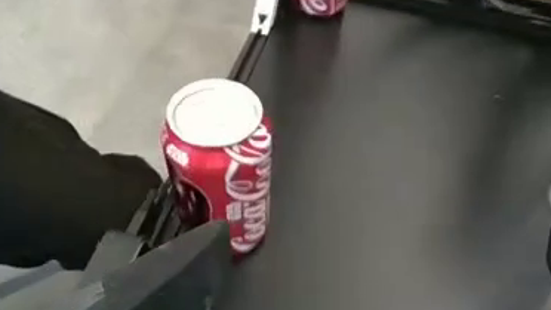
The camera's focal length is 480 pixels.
When the spot at pixel [461, 120] and the spot at pixel [467, 209] are compared by distance to the camera, the closer is the spot at pixel [467, 209].
The scene depth at the spot at pixel [520, 230] is 0.385m.
Of the pair the spot at pixel [477, 260] and the spot at pixel [42, 46], the one farther out is the spot at pixel [42, 46].
From the lens, the spot at pixel [440, 264] is about 0.366m away.
